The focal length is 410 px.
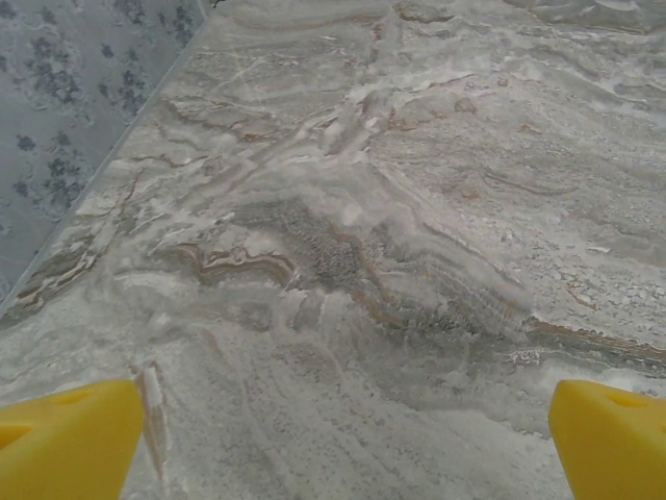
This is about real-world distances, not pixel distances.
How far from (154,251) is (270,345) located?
0.096 meters

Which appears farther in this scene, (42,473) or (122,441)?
(122,441)

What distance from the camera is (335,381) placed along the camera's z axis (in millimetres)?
180

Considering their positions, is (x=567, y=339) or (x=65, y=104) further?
(x=65, y=104)

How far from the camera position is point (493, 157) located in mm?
236

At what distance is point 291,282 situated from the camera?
8.28 inches

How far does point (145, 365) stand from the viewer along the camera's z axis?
0.197 meters

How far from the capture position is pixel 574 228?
0.203m

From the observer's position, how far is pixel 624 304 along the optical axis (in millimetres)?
179

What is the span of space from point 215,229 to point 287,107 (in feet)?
0.359

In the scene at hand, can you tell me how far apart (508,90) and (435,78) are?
4.9 cm

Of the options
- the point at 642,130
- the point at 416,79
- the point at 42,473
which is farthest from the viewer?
the point at 416,79

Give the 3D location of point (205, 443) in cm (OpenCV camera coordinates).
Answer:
(-5.7, 8.2, 17.3)

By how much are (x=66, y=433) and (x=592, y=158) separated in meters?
0.258

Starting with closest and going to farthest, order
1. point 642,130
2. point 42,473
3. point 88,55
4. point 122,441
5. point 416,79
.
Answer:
point 42,473
point 122,441
point 642,130
point 416,79
point 88,55

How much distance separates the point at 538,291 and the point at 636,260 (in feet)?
0.160

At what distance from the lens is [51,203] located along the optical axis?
0.321 meters

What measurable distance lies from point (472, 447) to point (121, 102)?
399mm

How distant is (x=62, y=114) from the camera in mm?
322

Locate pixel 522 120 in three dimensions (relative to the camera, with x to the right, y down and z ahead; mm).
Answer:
(114, -80, 249)

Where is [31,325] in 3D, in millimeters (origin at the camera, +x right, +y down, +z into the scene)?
(-167, 41, 220)

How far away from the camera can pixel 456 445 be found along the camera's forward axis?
0.521 feet

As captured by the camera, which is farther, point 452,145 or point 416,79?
point 416,79
